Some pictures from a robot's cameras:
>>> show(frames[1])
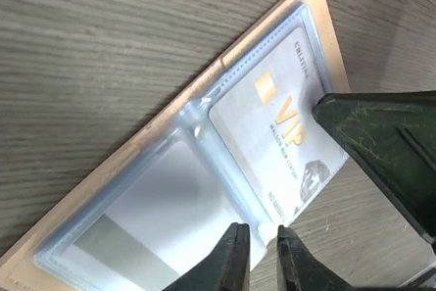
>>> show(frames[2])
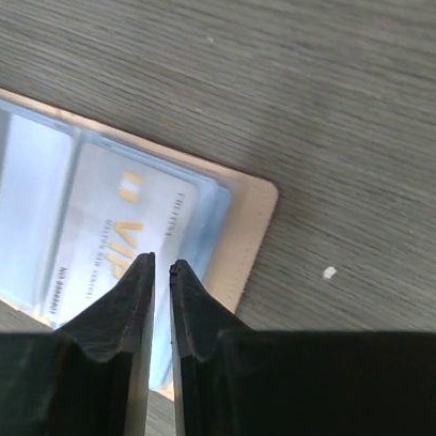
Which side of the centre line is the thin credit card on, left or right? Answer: left
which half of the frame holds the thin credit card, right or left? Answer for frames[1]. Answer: right
